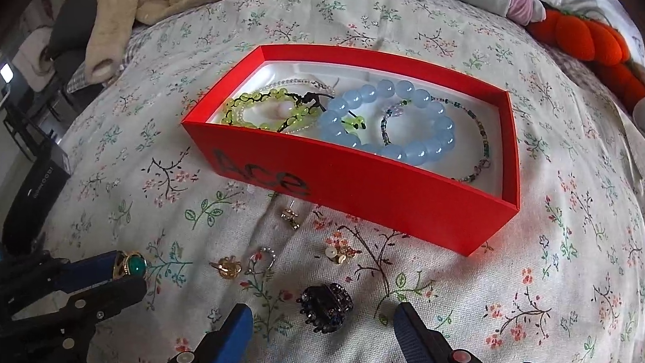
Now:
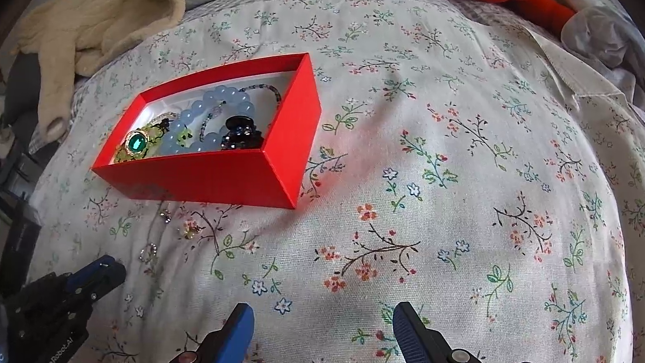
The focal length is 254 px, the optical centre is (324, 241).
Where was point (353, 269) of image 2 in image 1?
[509, 329]
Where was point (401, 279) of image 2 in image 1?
[539, 342]
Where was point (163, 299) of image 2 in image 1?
[291, 338]
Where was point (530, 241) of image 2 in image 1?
[608, 318]
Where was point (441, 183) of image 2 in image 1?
[568, 256]
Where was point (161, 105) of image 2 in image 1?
[291, 69]
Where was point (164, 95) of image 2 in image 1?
[297, 59]
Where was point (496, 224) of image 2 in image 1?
[593, 300]
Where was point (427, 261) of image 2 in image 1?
[554, 327]
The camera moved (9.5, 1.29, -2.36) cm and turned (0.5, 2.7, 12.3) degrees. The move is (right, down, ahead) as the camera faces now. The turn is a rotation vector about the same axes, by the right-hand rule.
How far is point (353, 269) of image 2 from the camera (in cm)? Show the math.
Match in image 1: (509, 329)
Lens distortion: too large to triangulate
Depth by eye ≈ 14.1 cm
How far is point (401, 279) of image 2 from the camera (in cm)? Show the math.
Match in image 1: (539, 342)
Lens distortion: too large to triangulate
Depth by eye ≈ 13.3 cm
